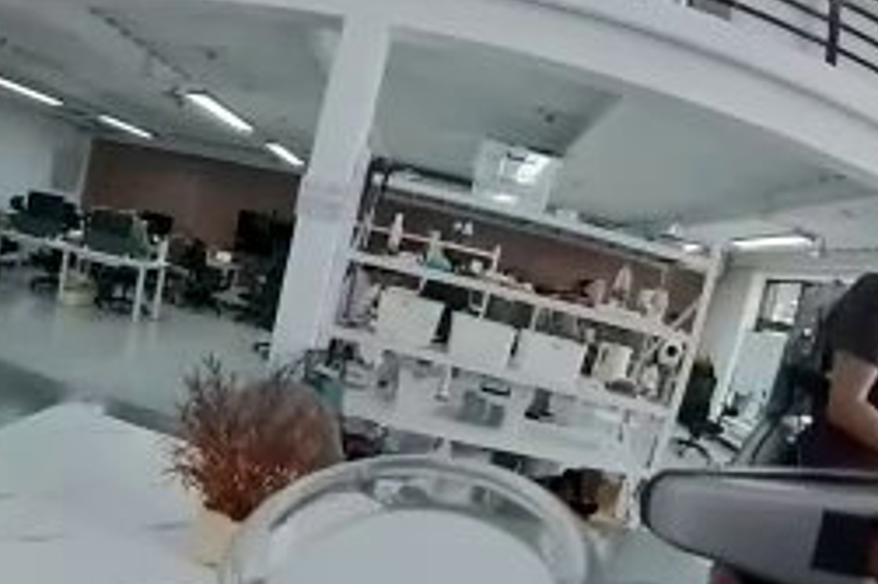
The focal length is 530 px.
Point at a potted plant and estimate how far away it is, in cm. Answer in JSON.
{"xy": [253, 435], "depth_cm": 60.6}
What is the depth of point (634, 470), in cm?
275.1
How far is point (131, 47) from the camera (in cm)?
391.1
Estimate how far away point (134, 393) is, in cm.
352.3
